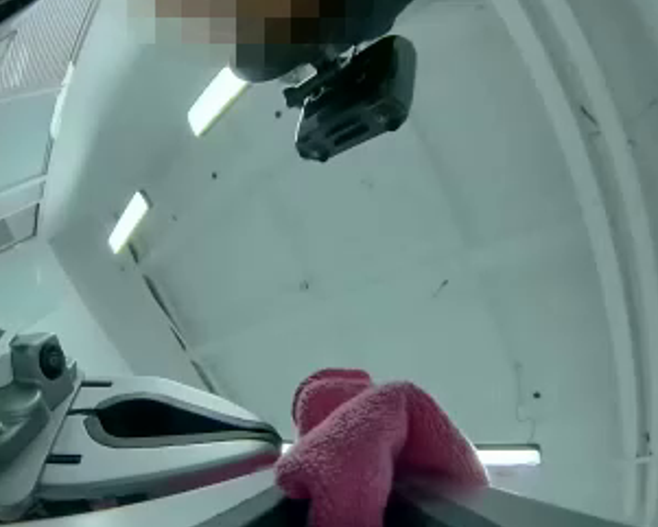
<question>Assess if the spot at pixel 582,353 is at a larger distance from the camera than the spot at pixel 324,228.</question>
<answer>no</answer>
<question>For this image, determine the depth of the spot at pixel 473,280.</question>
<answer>2.18 meters</answer>
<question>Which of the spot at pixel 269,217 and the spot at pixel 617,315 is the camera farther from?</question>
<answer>the spot at pixel 269,217</answer>
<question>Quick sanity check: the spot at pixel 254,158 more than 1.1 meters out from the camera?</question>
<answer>yes</answer>
